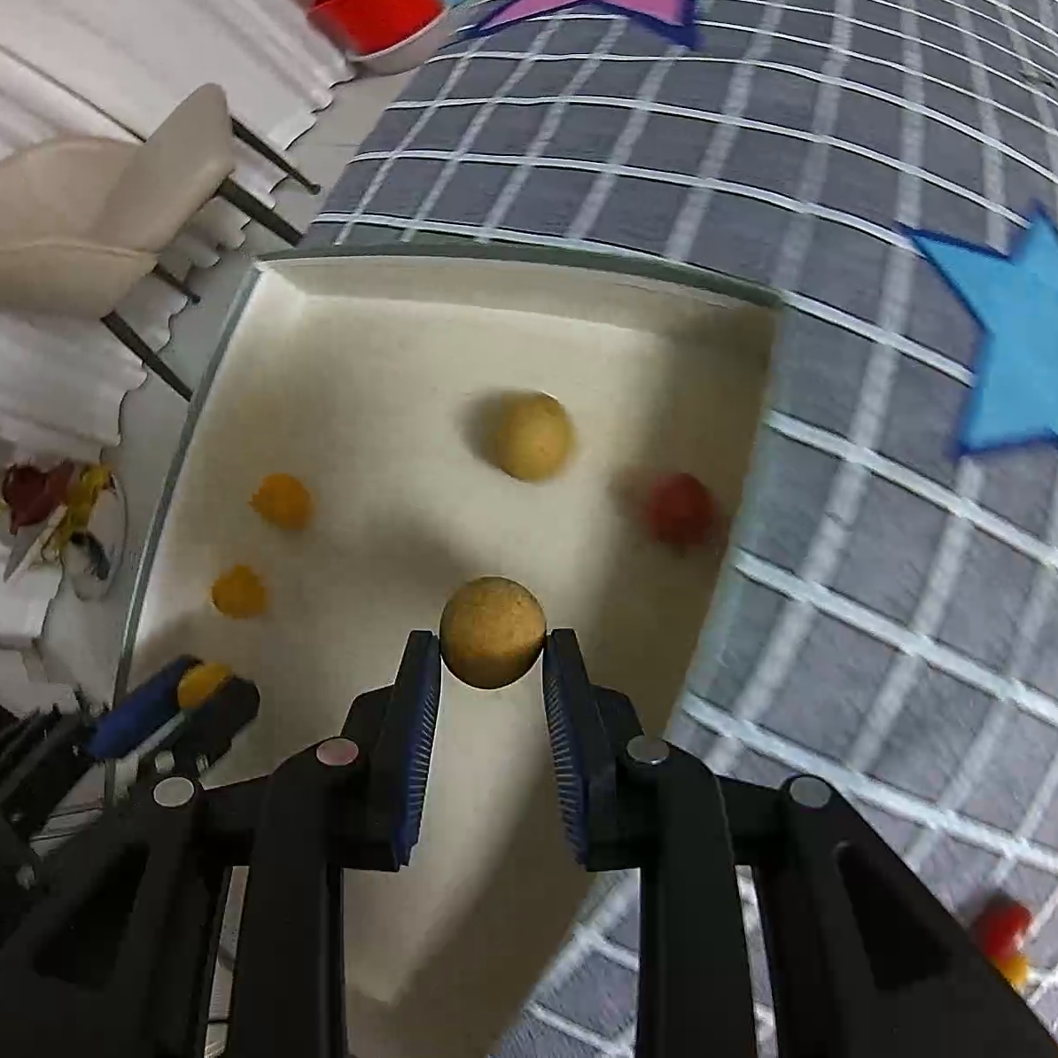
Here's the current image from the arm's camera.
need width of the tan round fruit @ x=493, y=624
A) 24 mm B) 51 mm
A
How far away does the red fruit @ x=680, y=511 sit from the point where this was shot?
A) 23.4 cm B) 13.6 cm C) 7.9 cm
B
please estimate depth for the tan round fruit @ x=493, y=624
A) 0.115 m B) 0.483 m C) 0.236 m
A
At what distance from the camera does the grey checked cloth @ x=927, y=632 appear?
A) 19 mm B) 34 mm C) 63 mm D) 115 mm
D
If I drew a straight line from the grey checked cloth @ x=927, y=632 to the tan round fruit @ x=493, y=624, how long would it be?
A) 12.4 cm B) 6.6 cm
A
